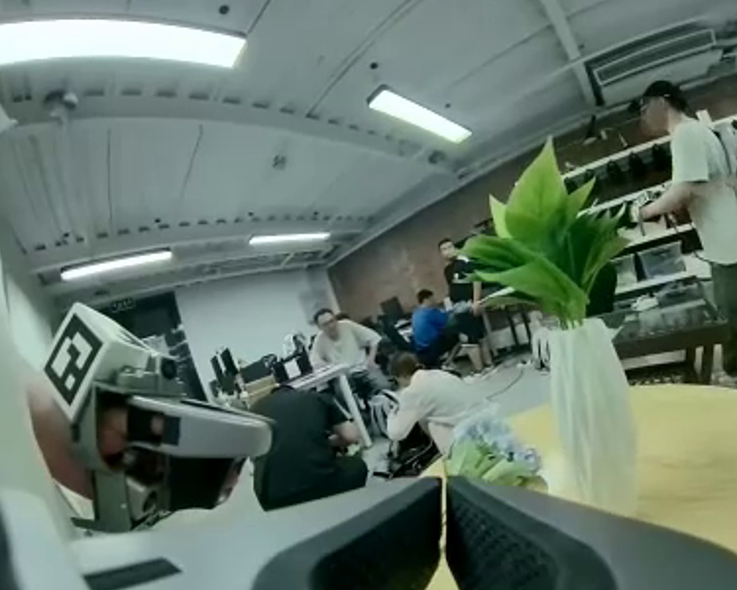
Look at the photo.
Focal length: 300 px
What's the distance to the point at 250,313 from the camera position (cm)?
roughly 541.3 centimeters

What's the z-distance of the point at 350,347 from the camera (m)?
roughly 2.982 meters

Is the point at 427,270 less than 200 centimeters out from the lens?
no

